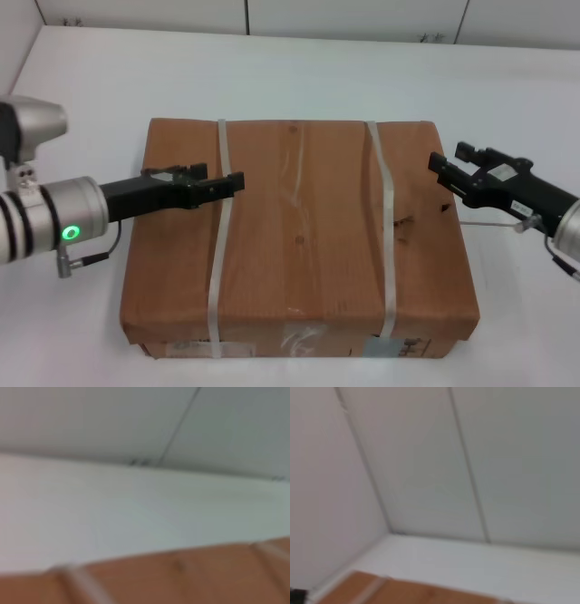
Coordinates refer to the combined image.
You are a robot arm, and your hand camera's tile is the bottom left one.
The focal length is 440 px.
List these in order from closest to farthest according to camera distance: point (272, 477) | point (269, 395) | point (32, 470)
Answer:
point (32, 470) → point (269, 395) → point (272, 477)

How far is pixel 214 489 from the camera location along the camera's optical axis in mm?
837

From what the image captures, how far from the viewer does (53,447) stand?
699mm

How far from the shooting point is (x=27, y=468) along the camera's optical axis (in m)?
0.65

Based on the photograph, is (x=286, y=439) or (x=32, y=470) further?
(x=286, y=439)

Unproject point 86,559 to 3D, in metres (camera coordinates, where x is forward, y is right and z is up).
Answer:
(0.537, -0.070, -0.076)

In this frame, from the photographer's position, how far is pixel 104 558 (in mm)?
550

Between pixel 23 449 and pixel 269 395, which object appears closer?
pixel 23 449

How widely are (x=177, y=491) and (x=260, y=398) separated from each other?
0.24 meters

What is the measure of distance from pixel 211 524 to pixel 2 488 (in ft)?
1.06

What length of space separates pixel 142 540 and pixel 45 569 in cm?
15.6

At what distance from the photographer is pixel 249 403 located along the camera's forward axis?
807 mm

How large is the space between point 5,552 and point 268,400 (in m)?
0.56

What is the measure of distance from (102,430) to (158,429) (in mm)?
101

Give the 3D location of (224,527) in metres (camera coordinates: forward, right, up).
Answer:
(0.731, 0.132, -0.053)

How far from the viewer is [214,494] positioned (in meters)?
0.82

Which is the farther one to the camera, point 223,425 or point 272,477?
point 272,477

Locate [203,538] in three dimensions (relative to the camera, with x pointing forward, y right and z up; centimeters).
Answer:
(67.6, 8.9, -6.6)

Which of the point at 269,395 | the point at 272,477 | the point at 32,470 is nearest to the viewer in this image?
the point at 32,470

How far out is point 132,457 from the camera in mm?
782

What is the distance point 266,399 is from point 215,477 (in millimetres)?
181

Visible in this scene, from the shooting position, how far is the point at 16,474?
24.82 inches

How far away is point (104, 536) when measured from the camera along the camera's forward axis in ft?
1.92
